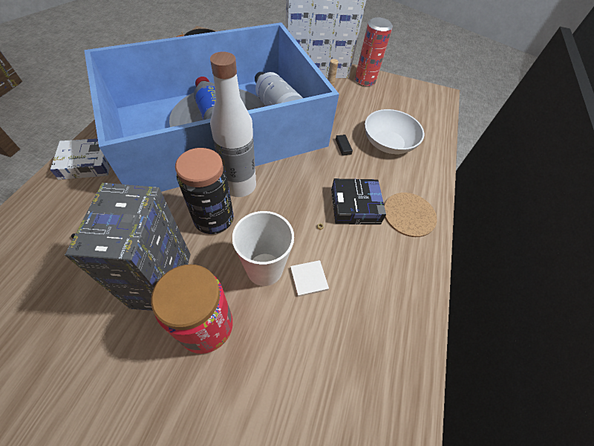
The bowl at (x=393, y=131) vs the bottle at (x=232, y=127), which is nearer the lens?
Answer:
The bottle.
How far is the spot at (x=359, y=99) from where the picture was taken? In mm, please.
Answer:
727 millimetres.
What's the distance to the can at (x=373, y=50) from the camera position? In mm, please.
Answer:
683 millimetres.
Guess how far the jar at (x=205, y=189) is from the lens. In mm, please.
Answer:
409 millimetres.
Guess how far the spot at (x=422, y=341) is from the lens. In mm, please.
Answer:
433 millimetres.
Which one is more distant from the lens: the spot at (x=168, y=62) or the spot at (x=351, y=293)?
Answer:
The spot at (x=168, y=62).
